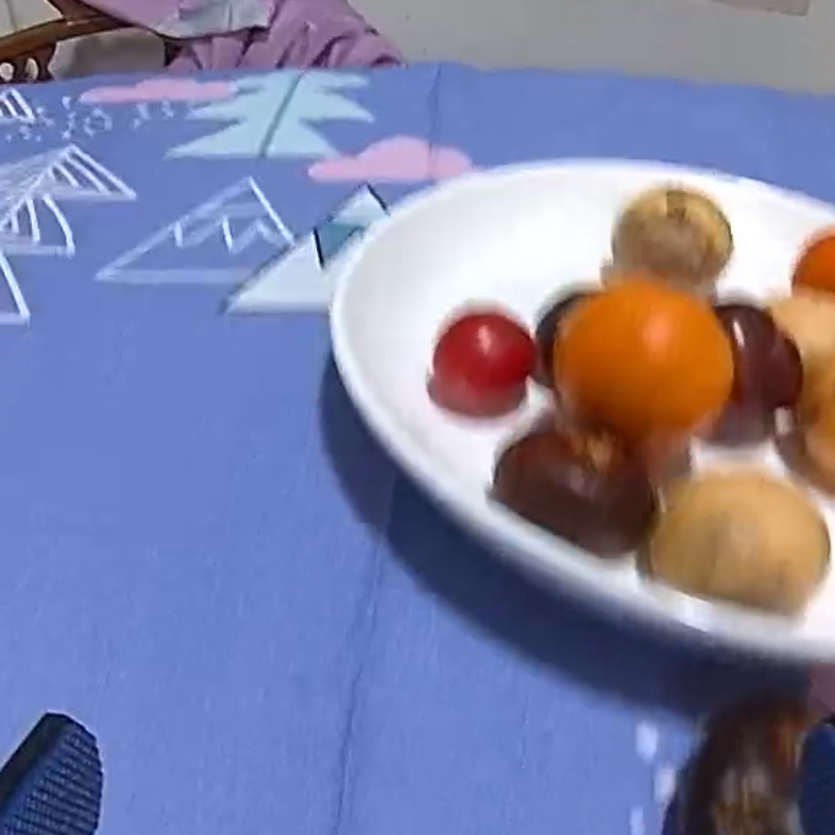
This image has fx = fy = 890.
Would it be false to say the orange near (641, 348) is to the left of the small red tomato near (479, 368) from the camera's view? yes
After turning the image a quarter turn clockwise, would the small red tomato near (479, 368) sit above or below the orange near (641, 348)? above
